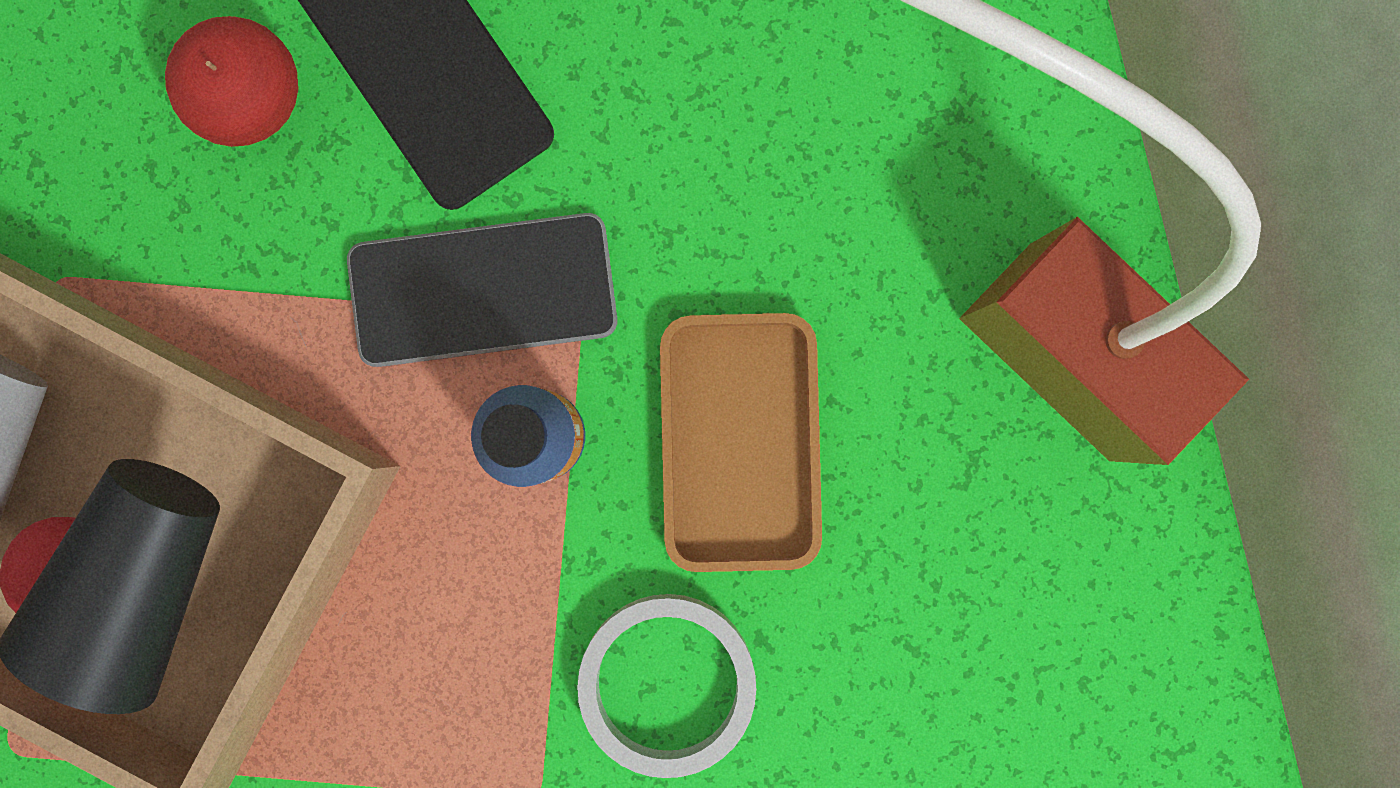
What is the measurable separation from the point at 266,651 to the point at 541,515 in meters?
0.163

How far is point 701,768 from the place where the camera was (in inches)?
32.93

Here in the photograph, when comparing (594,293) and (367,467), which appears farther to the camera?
(594,293)

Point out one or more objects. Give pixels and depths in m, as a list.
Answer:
- phone (482, 290): 0.857 m

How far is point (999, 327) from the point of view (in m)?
0.799

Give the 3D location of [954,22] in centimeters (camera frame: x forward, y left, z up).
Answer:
(48.5, -7.9, 11.5)

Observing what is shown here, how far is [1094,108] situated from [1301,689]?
1.334ft

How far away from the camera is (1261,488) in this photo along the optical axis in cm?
98.7

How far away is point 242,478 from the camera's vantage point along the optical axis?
2.818ft

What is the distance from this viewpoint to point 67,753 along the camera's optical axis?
2.571 ft

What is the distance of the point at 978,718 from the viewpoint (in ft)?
2.825

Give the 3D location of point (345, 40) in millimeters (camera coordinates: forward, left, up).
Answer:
(862, 195, 194)

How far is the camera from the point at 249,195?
868 millimetres

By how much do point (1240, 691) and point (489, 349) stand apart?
45.3 cm

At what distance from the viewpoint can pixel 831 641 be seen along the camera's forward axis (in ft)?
2.829

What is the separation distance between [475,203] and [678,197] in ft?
0.369

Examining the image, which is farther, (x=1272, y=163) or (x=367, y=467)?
(x=1272, y=163)
